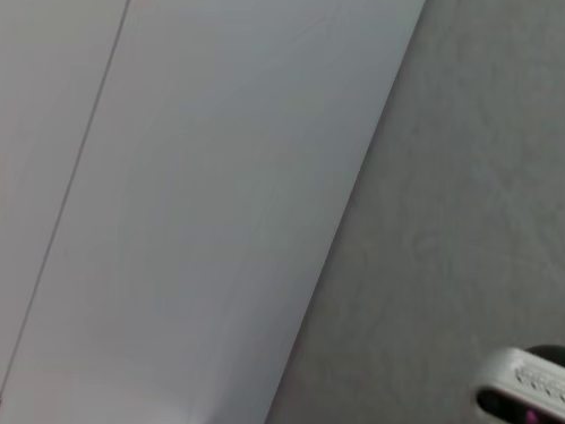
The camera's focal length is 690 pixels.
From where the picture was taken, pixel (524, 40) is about 45.0 inches away.
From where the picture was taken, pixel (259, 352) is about 43.5 inches away.
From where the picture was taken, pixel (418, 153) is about 47.7 inches away.
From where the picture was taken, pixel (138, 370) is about 29.3 inches away.
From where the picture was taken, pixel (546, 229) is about 45.3 inches away.
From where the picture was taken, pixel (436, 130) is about 47.2 inches away.
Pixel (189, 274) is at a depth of 30.4 inches.
